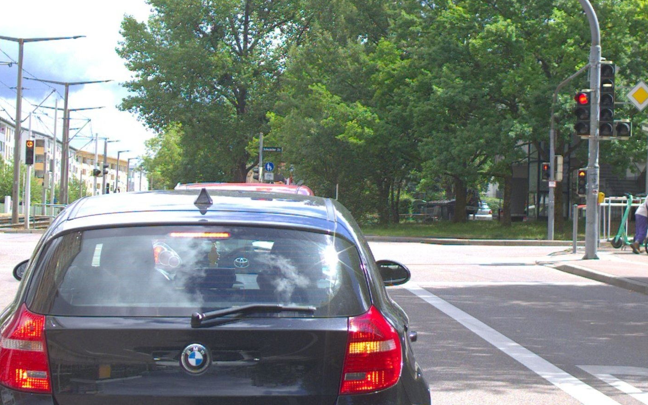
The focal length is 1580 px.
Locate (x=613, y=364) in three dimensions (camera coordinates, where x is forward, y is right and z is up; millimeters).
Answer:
(13335, 2422, -1344)

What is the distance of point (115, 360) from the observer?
210 inches

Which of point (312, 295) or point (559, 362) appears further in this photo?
point (559, 362)

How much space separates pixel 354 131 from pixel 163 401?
64.7m

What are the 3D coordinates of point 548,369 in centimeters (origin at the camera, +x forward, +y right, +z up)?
(1285, 182, -134)

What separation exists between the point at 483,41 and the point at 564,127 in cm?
529

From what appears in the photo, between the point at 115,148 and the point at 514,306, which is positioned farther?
the point at 115,148

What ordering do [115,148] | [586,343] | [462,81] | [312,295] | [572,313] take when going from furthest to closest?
1. [115,148]
2. [462,81]
3. [572,313]
4. [586,343]
5. [312,295]

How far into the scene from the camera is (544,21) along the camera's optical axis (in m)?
60.2

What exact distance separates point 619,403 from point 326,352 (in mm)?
5835

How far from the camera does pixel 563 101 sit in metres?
55.1

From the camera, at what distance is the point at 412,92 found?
6413 cm

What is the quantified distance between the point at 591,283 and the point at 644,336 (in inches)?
296

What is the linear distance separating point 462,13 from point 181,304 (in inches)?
2208

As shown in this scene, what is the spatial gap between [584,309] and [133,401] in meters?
14.2

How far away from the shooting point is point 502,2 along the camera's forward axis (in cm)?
5823

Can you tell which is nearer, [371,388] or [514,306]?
[371,388]

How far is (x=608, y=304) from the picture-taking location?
19.7m

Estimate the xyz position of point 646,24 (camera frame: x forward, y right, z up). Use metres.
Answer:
(57.01, 11.56, 6.34)

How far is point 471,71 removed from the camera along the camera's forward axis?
189 feet

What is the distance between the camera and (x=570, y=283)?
23469mm

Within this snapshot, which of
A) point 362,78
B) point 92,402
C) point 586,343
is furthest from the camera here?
point 362,78

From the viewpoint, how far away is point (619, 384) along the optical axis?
11956mm
